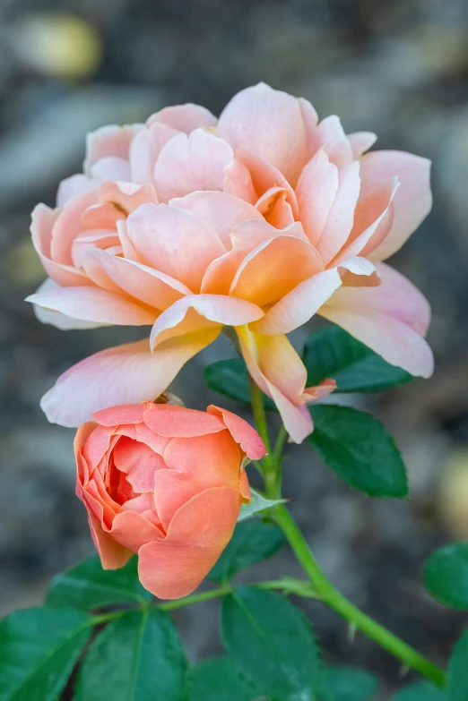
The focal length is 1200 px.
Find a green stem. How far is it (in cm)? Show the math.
Location: (317, 573)
Endpoints: (250, 382), (441, 686)
Span in the image = √((441 − 250)² + (686 − 382)²) = 359 px
Physical span ≈ 9.5 cm
Distance from the camera = focal length × physical span / span in the image = 1200 × 9.5 / 359 = 31.8 cm
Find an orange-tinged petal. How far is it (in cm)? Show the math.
Location: (190, 543)
Endpoints: (151, 591), (234, 490)
Span in the image = √((234 − 151)² + (591 − 490)²) = 131 px
Physical span ≈ 2.8 cm
Distance from the camera = focal length × physical span / span in the image = 1200 × 2.8 / 131 = 25.6 cm
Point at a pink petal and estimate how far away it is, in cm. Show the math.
Location: (119, 378)
Endpoints: (42, 408), (218, 333)
Span in the image = √((218 − 42)² + (408 − 333)²) = 191 px
Physical span ≈ 4.4 cm
Distance from the camera = focal length × physical span / span in the image = 1200 × 4.4 / 191 = 27.6 cm
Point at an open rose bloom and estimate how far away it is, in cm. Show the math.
Location: (230, 249)
Endpoints: (30, 299), (428, 209)
Span in the image = √((428 − 30)² + (299 − 209)²) = 408 px
Physical span ≈ 9.5 cm
Distance from the camera = focal length × physical span / span in the image = 1200 × 9.5 / 408 = 27.9 cm
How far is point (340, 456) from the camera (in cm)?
30.9
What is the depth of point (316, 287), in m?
0.26
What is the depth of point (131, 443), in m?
0.27
